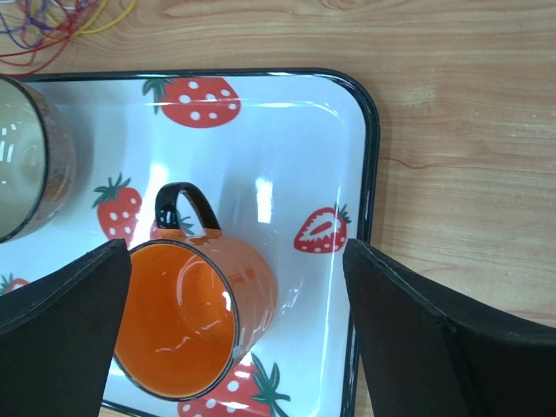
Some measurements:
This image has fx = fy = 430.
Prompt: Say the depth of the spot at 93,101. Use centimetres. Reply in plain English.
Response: The spot at 93,101 is at a depth of 34.1 cm.

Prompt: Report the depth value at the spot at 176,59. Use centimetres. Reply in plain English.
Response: The spot at 176,59 appears at a camera distance of 32.6 cm.

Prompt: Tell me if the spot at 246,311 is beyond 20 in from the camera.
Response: Nope

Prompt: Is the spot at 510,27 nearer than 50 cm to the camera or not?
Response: Yep

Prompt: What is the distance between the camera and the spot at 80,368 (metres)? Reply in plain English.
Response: The depth of the spot at 80,368 is 0.100 m.

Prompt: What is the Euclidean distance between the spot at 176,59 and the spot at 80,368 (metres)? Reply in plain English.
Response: Measured in 3D, the distance from the spot at 176,59 to the spot at 80,368 is 0.277 m.

